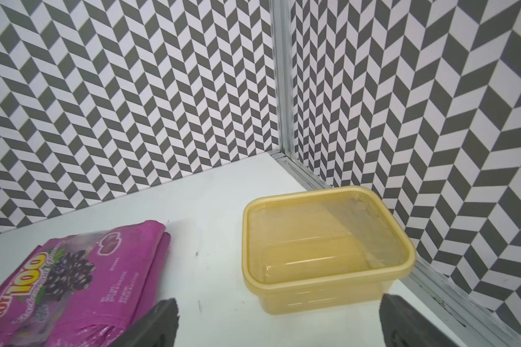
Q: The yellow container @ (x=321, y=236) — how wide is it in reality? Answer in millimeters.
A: ~165 millimeters
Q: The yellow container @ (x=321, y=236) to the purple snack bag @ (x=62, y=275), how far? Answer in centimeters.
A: ~31.9 centimeters
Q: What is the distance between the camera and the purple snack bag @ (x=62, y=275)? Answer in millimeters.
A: ~231 millimeters
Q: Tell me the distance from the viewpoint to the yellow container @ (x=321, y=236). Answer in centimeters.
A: ~30.5 centimeters
